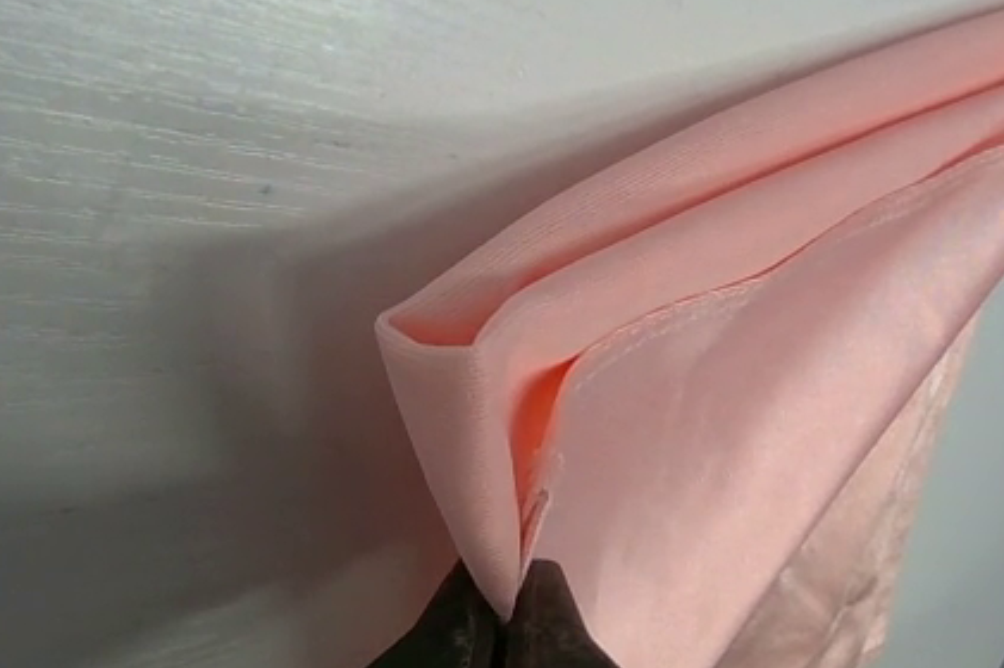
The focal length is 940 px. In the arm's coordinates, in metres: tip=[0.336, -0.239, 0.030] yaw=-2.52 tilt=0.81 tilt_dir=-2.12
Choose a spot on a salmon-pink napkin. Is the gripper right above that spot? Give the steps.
Salmon-pink napkin: at (676, 387)
Spot straight below the gripper: (427, 514)
Error right in the image ≈ 0.054 m
Error up in the image ≈ 0.007 m
Image right, in the arm's axes = (cos(yaw), sin(yaw)) = (cos(-2.52), sin(-2.52)) = (-0.813, -0.582)
Image up, in the arm's axes = (-sin(yaw), cos(yaw)) = (0.582, -0.813)
Move = error right · image right + error up · image up = 0.054 · (-0.813, -0.582) + 0.007 · (0.582, -0.813) = (-0.040, -0.037) m
Goal = tip + move = (0.336, -0.239) + (-0.040, -0.037) = (0.296, -0.276) m
Distance to move = √((-0.040)² + (-0.037)²) = 0.054 m
Lined up (within 0.02 m)? 0.054 ≥ 0.02, so no
